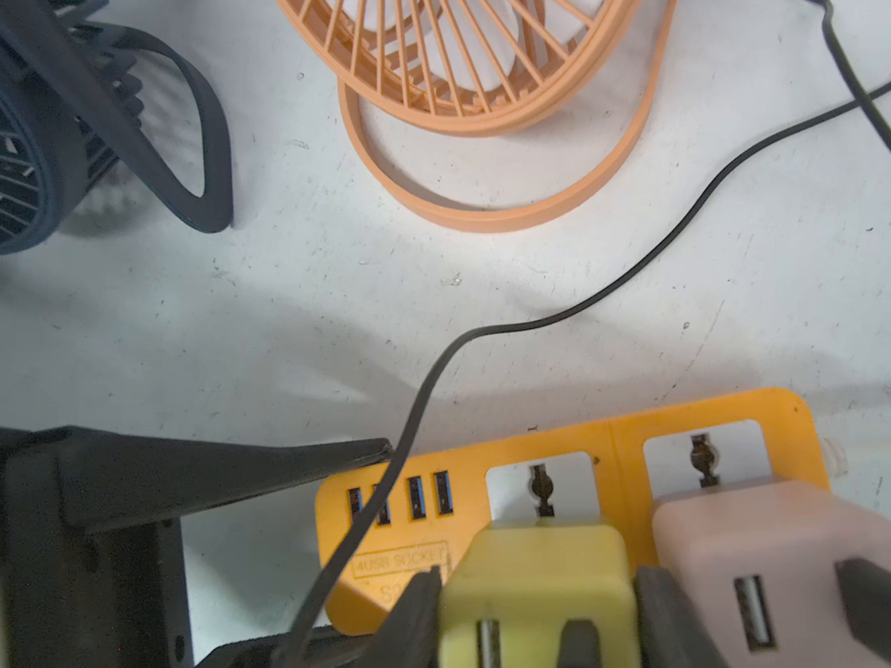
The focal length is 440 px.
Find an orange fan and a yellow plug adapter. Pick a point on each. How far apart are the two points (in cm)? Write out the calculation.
Orange fan: pixel (464, 20), depth ≈ 13.8 cm
Yellow plug adapter: pixel (543, 577), depth ≈ 8.2 cm
Difference in the image plane ≈ 13.4 cm
Depth difference = 13.8 - 8.2 = 5.6 cm
Straight-line distance = √(difference in the image plane² + depth difference²) = √(13.4² + 5.6²) = 14.5 cm
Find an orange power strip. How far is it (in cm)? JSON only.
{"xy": [437, 503], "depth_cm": 14.8}
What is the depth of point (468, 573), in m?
0.085
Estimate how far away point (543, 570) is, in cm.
8.4
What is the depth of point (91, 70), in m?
0.142
